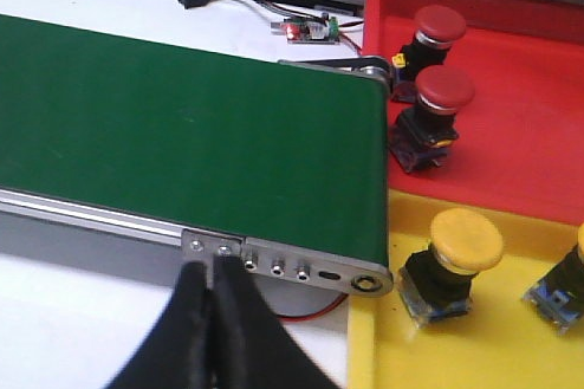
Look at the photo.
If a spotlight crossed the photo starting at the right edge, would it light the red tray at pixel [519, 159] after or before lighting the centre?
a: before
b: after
a: before

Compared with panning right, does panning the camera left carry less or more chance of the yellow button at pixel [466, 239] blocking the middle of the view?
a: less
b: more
a: less

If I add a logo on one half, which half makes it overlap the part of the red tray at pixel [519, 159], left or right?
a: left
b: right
b: right

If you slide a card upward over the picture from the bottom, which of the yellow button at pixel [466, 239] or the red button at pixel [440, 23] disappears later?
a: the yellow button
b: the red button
b: the red button

